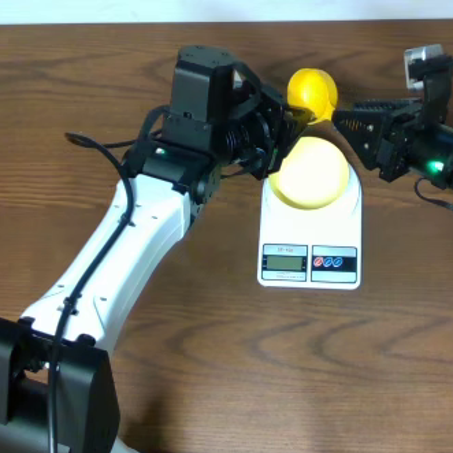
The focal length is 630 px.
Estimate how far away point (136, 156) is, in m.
0.576
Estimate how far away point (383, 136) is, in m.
0.653
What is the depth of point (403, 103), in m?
0.696
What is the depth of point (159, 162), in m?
0.574
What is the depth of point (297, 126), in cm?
71.4
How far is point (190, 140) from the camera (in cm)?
61.1
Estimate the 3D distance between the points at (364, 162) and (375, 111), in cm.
5.6
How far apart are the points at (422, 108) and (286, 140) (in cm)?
15.2
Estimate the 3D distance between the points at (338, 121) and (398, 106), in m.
0.069
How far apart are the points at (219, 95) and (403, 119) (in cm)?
19.6
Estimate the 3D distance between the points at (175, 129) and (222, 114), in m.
0.049
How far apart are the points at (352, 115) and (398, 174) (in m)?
0.083
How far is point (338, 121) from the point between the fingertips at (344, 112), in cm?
2.4
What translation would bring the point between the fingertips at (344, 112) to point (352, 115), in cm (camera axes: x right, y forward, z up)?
0.5, -3.6, -1.1
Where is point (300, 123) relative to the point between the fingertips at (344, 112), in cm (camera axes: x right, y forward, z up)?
-5.1, -0.3, -1.3
